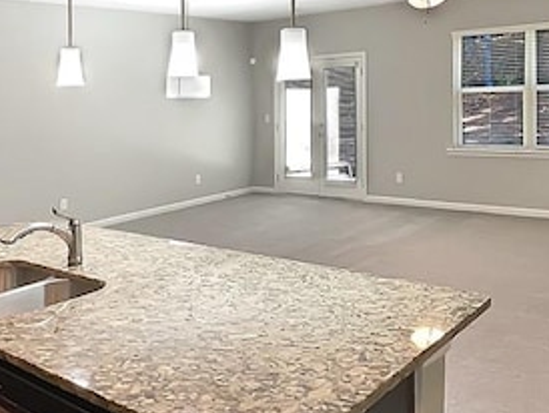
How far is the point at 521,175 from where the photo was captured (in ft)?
27.4

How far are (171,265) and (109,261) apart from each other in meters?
0.26

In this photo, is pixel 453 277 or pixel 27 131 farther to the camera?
pixel 27 131

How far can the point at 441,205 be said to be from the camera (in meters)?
9.01

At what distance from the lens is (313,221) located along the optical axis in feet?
27.2

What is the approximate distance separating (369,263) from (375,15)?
173 inches

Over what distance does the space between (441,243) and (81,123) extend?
421 centimetres

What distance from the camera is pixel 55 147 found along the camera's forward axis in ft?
26.2

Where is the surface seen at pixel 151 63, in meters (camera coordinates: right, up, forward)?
(-1.50, 1.76, 9.01)

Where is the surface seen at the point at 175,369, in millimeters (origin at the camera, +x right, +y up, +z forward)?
(-216, -361, 1593)

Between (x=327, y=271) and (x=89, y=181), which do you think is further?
(x=89, y=181)

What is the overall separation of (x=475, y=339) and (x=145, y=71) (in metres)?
6.00

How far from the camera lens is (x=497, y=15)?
833cm

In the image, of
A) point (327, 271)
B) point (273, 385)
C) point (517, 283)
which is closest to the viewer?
point (273, 385)

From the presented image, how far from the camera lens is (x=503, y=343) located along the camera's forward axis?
4.15 metres

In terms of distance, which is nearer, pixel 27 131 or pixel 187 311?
pixel 187 311

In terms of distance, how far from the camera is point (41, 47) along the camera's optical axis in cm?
775

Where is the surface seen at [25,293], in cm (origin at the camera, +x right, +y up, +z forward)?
(-89, -31, 263)

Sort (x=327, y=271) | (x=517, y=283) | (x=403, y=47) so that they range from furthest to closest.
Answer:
(x=403, y=47)
(x=517, y=283)
(x=327, y=271)

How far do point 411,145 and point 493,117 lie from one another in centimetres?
112

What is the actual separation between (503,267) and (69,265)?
430 centimetres

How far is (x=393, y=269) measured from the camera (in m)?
5.90

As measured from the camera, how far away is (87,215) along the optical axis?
8.40m
